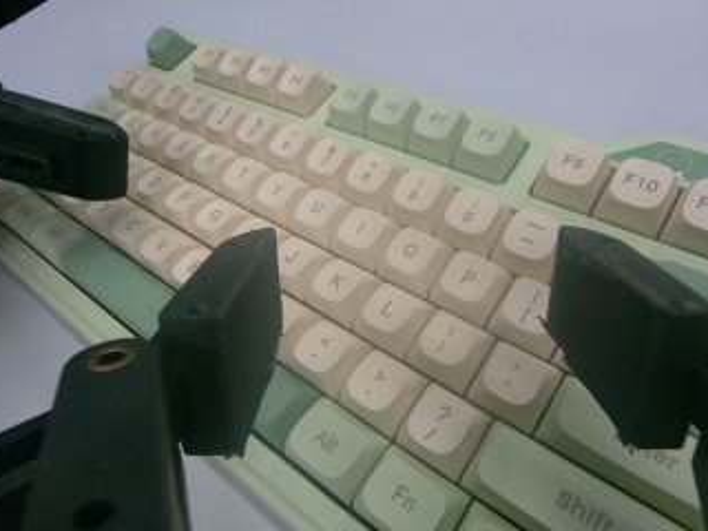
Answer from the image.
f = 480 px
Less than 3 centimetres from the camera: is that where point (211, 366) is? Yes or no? No.
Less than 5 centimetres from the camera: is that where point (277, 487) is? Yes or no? No.
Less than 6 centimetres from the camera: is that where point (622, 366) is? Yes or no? No.
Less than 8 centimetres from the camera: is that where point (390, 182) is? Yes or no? No.
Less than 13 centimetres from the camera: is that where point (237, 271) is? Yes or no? Yes.
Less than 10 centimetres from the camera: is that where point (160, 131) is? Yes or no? No.
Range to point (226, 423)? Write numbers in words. Seven centimetres.
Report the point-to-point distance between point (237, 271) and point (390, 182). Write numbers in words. Eight centimetres.
